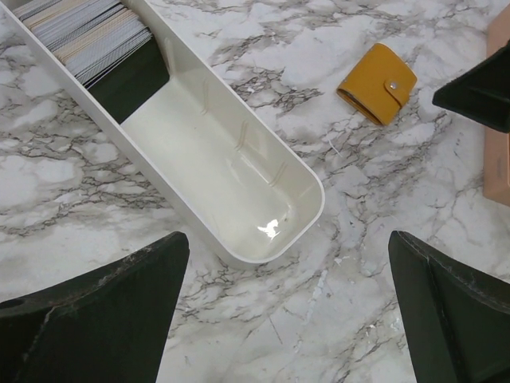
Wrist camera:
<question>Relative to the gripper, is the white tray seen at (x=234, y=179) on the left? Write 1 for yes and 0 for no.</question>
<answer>1</answer>
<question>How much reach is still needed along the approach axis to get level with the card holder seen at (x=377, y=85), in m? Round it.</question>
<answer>0.31 metres</answer>
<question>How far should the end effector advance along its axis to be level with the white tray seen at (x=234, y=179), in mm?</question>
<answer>168 millimetres</answer>
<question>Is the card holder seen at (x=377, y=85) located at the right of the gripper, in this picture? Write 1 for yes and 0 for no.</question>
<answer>1</answer>
